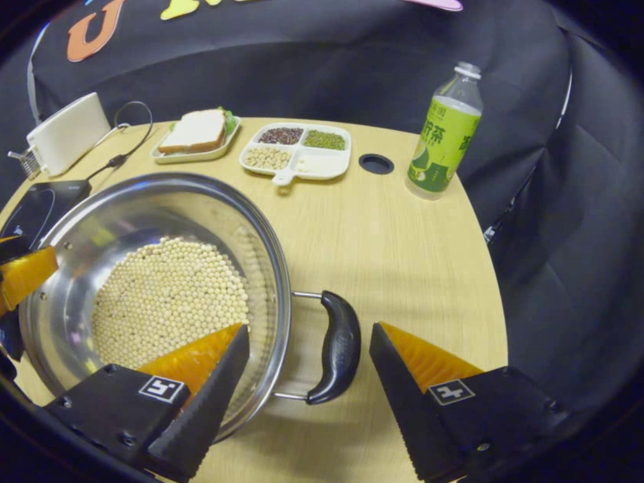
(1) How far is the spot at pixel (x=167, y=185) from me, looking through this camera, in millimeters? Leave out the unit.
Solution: 200
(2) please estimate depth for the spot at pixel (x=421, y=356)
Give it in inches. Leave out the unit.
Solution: 4.0
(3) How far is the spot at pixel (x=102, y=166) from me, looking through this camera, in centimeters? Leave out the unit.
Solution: 34.5
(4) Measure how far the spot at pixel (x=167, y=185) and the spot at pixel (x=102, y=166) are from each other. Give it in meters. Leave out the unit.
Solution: 0.360
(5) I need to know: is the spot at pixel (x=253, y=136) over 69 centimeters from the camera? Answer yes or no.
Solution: No.
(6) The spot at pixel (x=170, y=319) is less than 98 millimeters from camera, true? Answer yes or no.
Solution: No.
